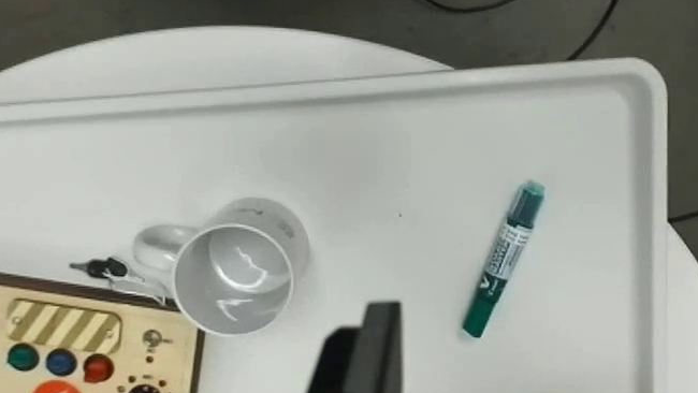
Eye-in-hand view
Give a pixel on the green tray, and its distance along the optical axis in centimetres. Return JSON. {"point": null, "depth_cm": null}
Give a pixel on a white tray, and its distance along the optical axis in centimetres. Return JSON. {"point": [420, 103], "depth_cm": 61.8}
